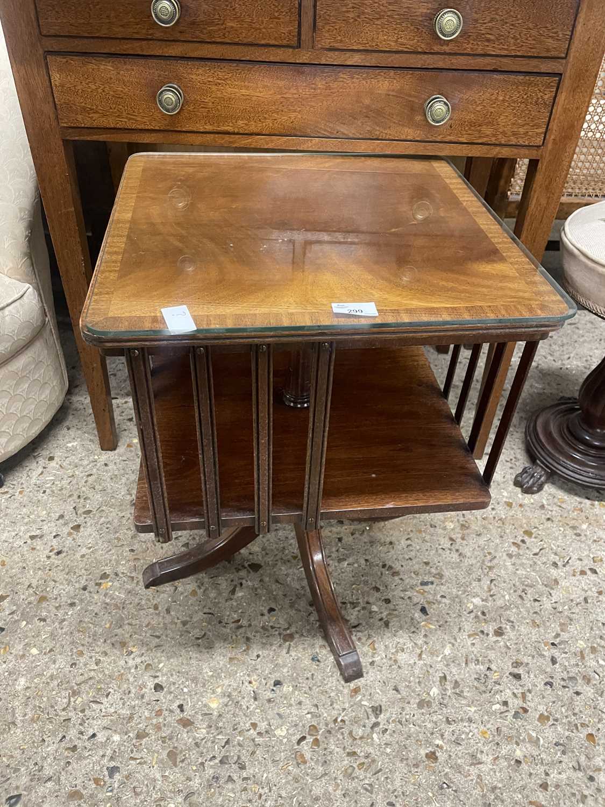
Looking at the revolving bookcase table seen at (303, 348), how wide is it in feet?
1.8

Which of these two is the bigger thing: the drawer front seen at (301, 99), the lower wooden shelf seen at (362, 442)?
drawer front

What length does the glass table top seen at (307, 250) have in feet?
1.8

